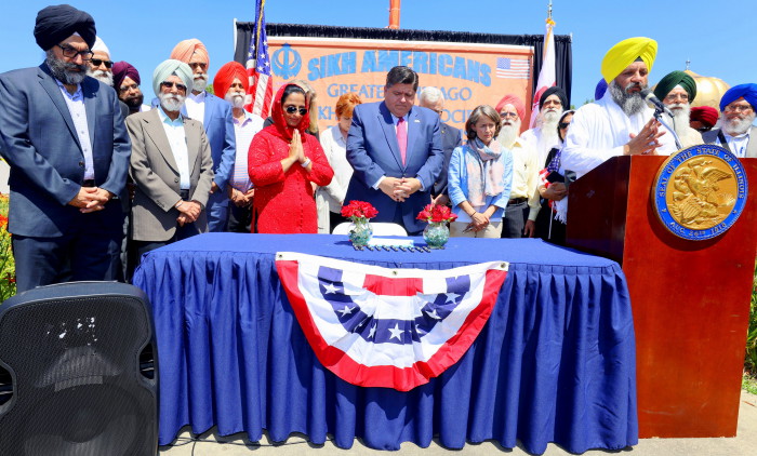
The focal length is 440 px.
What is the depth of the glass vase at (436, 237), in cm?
219.3
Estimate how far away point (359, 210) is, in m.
2.186
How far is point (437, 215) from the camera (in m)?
2.219
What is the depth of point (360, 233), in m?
2.182
